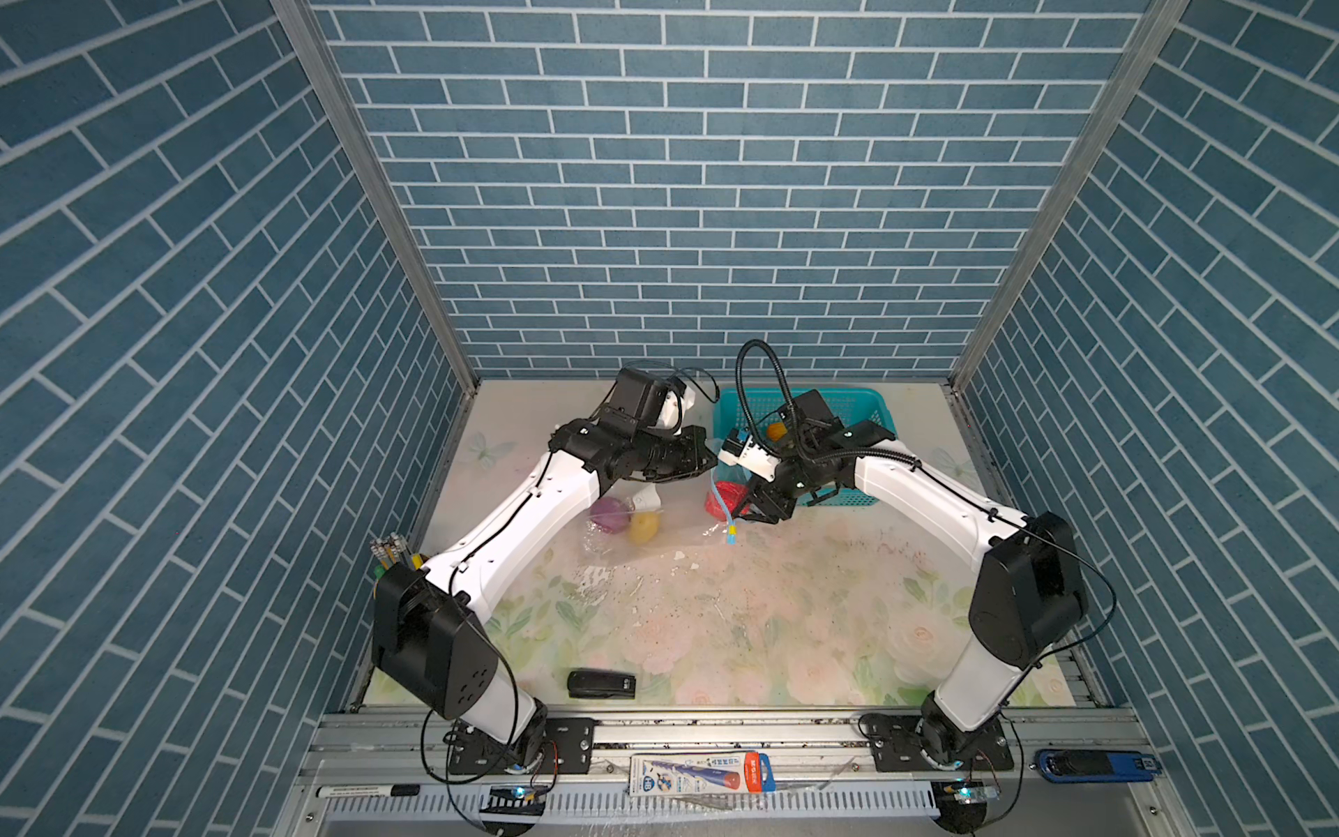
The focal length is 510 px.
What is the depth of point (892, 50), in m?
0.753
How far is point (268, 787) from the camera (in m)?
0.685
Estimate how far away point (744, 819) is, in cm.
70.3
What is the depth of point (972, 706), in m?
0.611
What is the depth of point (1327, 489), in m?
0.545
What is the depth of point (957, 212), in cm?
94.8
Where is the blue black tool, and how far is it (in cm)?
(1051, 764), 73.0 cm
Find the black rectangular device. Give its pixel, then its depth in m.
(580, 684), 0.777 m
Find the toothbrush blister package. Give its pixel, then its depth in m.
(704, 771), 0.723 m
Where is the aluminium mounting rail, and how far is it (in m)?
(1078, 768), 0.698 m
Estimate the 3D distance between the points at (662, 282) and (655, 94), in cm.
34.4
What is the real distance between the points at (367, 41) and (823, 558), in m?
1.094
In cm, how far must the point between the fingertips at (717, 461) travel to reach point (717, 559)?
25.1
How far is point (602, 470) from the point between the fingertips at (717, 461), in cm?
27.0
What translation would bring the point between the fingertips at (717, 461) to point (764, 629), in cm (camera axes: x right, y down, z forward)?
8.3, 28.8, 7.8
